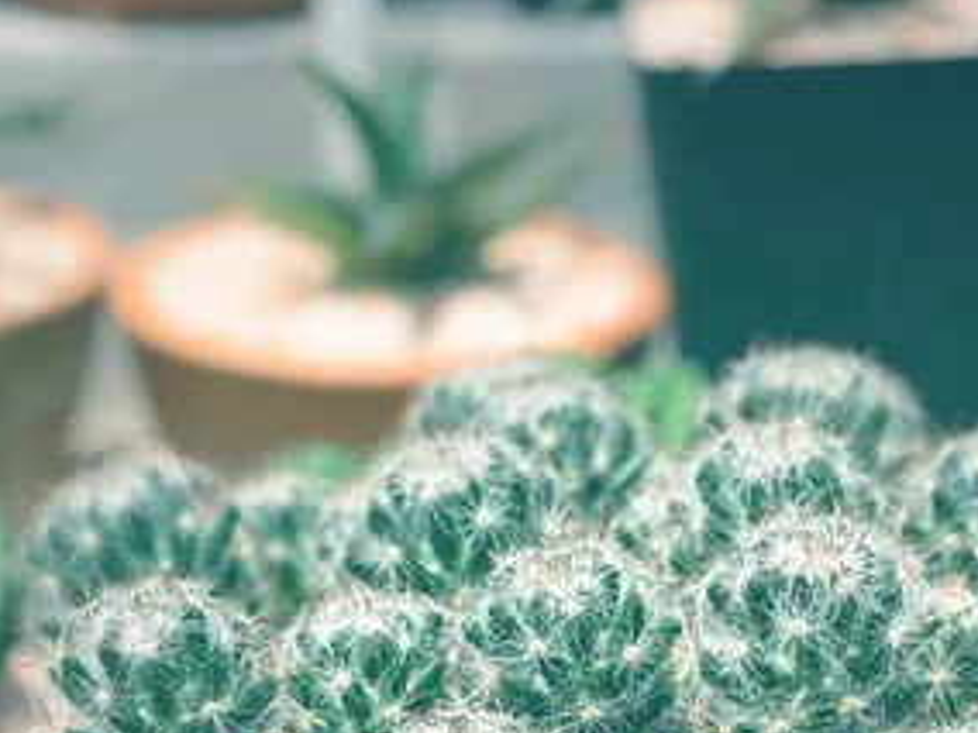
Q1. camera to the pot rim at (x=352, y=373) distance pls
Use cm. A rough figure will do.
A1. approximately 51 centimetres

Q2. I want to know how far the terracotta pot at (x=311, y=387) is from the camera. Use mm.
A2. approximately 506 millimetres

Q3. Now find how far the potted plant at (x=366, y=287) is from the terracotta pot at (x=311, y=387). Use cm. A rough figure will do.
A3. approximately 3 centimetres

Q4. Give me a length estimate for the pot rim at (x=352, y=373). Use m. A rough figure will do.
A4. approximately 0.09 metres

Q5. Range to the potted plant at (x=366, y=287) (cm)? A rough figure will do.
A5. approximately 54 centimetres

